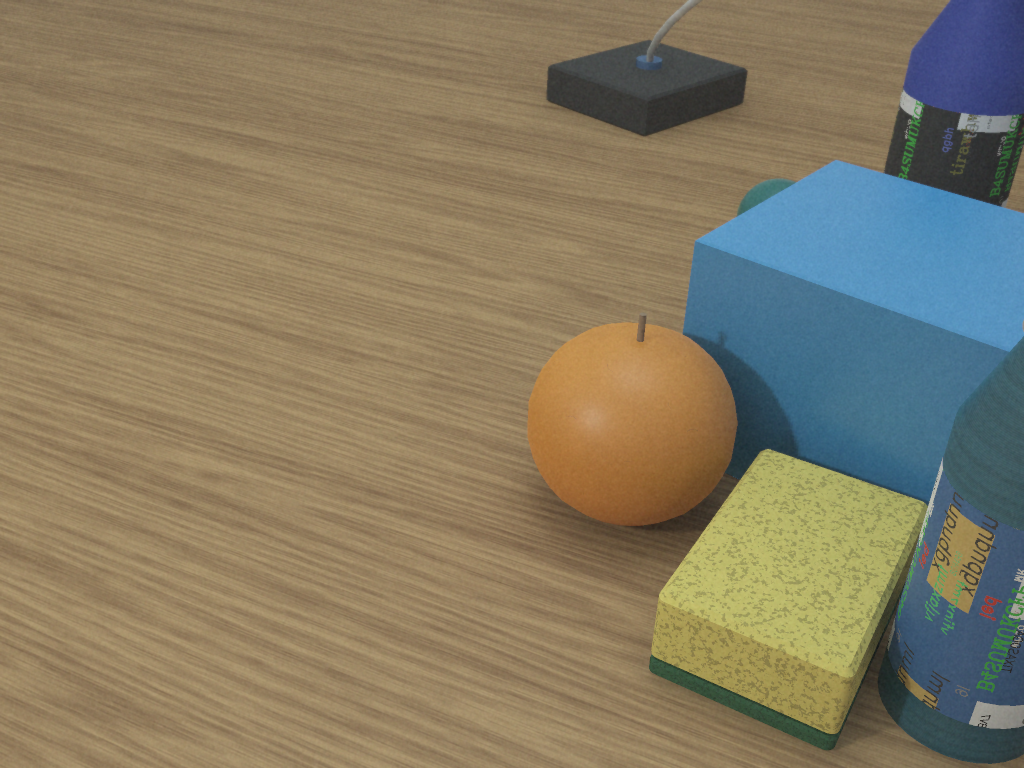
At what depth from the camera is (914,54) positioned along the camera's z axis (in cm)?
51.5

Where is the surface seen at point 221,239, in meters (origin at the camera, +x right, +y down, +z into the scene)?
(-0.155, -0.077, 0.597)

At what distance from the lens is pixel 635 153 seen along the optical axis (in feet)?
2.381

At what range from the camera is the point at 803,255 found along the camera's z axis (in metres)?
0.392

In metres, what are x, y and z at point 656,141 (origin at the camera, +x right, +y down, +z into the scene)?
(0.096, -0.162, 0.746)

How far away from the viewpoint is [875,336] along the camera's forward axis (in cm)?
36.9

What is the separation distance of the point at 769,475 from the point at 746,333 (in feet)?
0.177

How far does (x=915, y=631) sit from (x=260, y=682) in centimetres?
19.3

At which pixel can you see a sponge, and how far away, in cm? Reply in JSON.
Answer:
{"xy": [788, 595], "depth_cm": 33.1}

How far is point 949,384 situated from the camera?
0.358m

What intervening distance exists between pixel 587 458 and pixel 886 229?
5.75 inches

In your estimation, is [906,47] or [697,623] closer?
[697,623]

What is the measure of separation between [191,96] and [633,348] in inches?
20.73

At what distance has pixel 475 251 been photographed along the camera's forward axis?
1.953ft

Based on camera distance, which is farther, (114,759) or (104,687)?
(104,687)

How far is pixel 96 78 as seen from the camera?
81.7cm

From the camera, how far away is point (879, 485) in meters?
0.391

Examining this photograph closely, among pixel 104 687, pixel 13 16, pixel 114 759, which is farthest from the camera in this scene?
pixel 13 16
